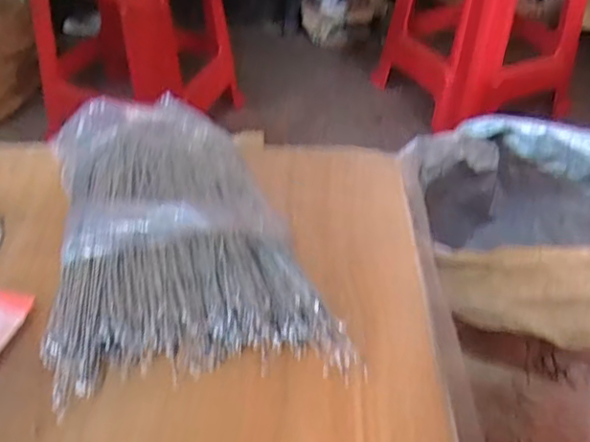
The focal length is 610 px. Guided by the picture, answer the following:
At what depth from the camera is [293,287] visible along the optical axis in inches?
13.67

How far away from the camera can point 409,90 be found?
5.663 ft

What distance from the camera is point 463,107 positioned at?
5.752 feet

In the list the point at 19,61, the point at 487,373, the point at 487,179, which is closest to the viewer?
the point at 487,373

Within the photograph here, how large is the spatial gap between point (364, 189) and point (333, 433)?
196mm

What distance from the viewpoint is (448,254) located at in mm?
485

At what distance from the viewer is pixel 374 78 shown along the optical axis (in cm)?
171.3

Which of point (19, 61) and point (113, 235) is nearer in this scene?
point (113, 235)

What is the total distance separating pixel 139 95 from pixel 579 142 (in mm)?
1075

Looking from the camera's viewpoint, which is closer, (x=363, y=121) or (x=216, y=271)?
(x=216, y=271)

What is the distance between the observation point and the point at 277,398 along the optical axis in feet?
1.015

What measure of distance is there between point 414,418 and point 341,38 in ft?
6.037

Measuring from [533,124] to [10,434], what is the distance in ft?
1.930

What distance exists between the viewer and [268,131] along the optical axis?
1752mm

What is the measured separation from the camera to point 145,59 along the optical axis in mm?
1400

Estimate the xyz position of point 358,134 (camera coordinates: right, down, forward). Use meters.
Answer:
(0.187, -0.255, 1.817)

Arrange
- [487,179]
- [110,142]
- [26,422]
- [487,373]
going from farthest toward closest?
[487,179] → [487,373] → [110,142] → [26,422]

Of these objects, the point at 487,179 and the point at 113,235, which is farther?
the point at 487,179

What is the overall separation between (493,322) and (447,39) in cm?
143.2

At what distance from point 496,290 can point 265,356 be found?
0.720 ft

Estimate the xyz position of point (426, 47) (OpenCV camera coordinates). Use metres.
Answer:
(0.355, -0.469, 1.673)

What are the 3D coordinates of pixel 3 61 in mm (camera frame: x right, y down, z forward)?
(-766, -419, 1595)

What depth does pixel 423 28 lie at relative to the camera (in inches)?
67.55
